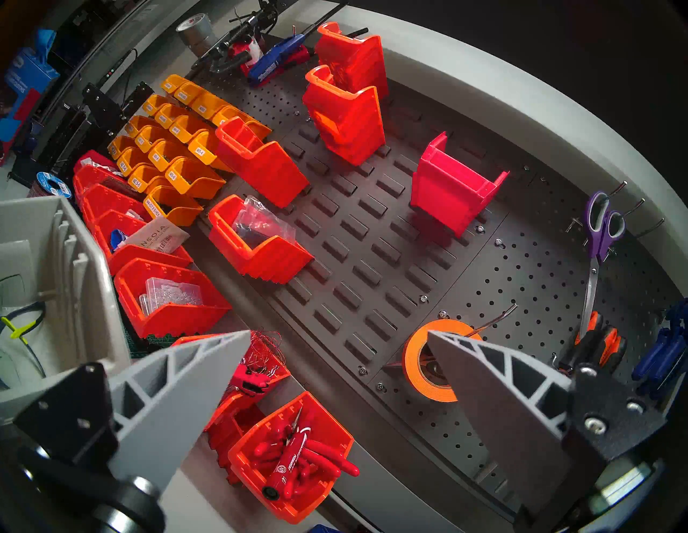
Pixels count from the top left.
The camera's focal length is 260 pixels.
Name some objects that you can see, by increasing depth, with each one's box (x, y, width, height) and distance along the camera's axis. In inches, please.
- red plastic bin: [410, 132, 99, 105]; 13.1 in
- red plastic bin: [114, 259, 117, 79]; 14.1 in
- red plastic bin: [228, 391, 126, 133]; 14.7 in
- red plastic bin: [209, 195, 104, 89]; 14.9 in
- red plastic bin: [302, 65, 83, 101]; 15.1 in
- clear plastic bag: [232, 196, 64, 53]; 15.2 in
- red plastic bin: [315, 22, 74, 77]; 15.7 in
- red plastic bin: [216, 116, 93, 92]; 15.7 in
- red plastic bin: [92, 210, 100, 66]; 15.7 in
- red plastic bin: [81, 184, 71, 49]; 17.2 in
- yellow plastic bin: [143, 186, 60, 41]; 19.8 in
- yellow plastic bin: [188, 131, 46, 41]; 20.8 in
- yellow plastic bin: [165, 157, 61, 43]; 21.5 in
- yellow plastic bin: [148, 139, 40, 33]; 22.1 in
- yellow plastic bin: [169, 115, 41, 29]; 22.1 in
- yellow plastic bin: [174, 81, 31, 25]; 22.5 in
- yellow plastic bin: [155, 103, 34, 26]; 23.1 in
- yellow plastic bin: [108, 136, 27, 25]; 23.1 in
- yellow plastic bin: [124, 115, 33, 23]; 23.3 in
- yellow plastic bin: [161, 74, 26, 21]; 23.4 in

